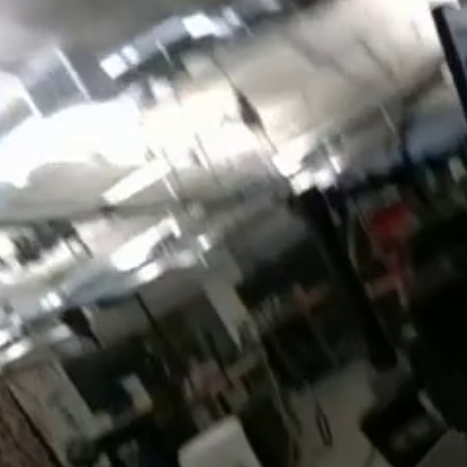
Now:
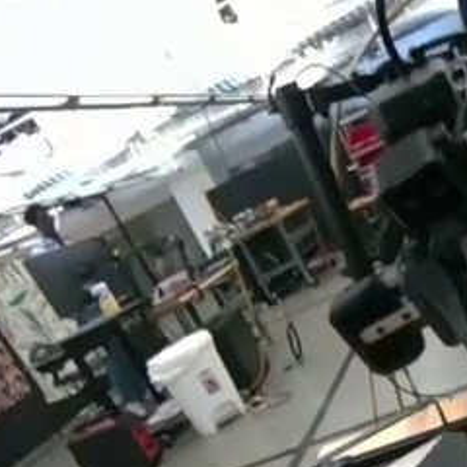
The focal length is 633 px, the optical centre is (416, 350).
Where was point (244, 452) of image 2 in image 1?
out of view
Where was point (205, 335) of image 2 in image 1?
[235, 424]
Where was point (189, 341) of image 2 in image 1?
[220, 431]
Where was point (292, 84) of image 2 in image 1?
[311, 188]
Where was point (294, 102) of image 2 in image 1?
[313, 206]
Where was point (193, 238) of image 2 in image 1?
[223, 330]
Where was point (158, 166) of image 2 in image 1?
[189, 263]
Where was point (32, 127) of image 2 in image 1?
[71, 234]
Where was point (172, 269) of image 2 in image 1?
[202, 361]
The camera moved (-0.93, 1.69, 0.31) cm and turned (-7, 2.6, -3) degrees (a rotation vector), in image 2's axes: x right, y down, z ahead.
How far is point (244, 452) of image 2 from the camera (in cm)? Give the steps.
Match in image 1: out of view, so can't triangulate
Depth ≈ 358.9 cm
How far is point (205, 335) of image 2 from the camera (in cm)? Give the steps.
Match in image 1: (235, 424)
Lens distortion: small
Corrected for the turn = (235, 424) rotated by (7, -2.6, 3) degrees = (203, 336)
Parallax in x = 203 - 205 = -2 px, too small to triangulate
Depth ≈ 407.0 cm
